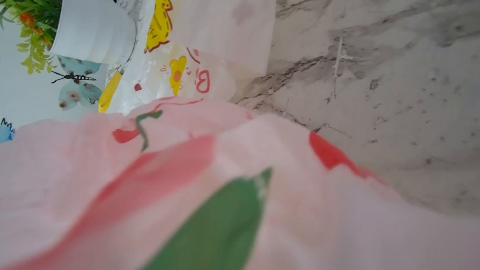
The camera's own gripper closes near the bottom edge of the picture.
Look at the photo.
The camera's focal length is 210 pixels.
Query: Please say distance from gripper finger tip until the doodled bag located at <221, 15>. Tell me briefly.
Result: Estimated at 15.6cm.
